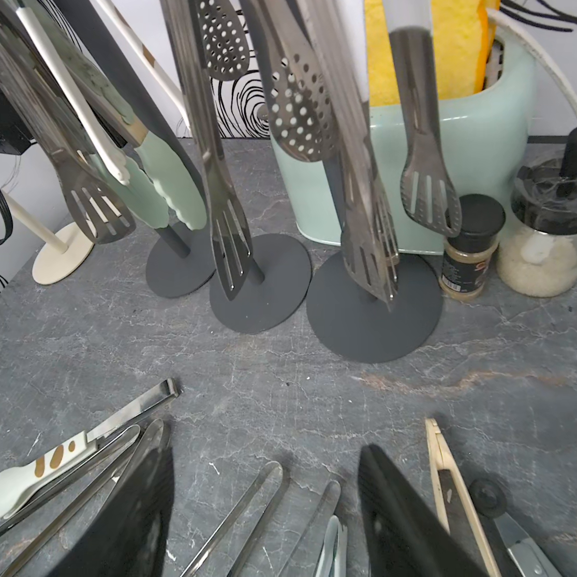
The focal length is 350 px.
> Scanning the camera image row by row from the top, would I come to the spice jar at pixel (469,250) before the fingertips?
yes
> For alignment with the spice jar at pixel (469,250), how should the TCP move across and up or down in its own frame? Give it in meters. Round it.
0.16 to the right; 0.03 down
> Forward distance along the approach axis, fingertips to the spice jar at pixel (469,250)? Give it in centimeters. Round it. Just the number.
20
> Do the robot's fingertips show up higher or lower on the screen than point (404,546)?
higher
